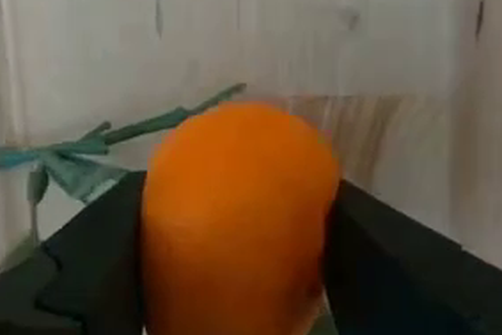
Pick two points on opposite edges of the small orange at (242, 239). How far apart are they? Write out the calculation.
True size ≈ 2.7 cm
Endpoints: (142, 225), (321, 251)
Size in the image = √((321 - 142)² + (251 - 225)²) = 181 px
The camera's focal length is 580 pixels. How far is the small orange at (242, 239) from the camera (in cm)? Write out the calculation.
Depth = focal length · true size / size in the image = 580 · 2.7 / 181 = 8.7 cm
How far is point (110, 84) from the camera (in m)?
0.13
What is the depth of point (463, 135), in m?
0.12
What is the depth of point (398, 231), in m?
0.08
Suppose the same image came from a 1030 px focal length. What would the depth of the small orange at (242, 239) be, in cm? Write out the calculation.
Depth = focal length · true size / size in the image = 1030 · 2.7 / 181 = 15.4 cm
